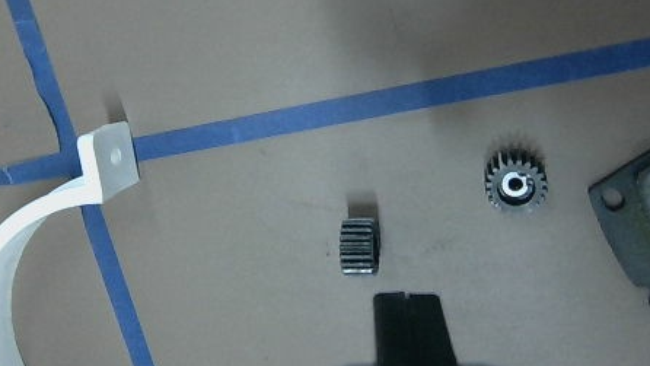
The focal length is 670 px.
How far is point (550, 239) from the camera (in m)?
0.260
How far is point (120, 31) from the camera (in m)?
0.270
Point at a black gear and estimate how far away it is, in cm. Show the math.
Position in the image: (516, 178)
Edges: (515, 148), (515, 210)
Size in pixels = 210 - 148 = 62 px
Physical size ≈ 2.4 cm
Distance = focal length * physical size / size in pixels = 670 * 2.4 / 62 = 25.9 cm
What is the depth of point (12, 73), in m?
0.282
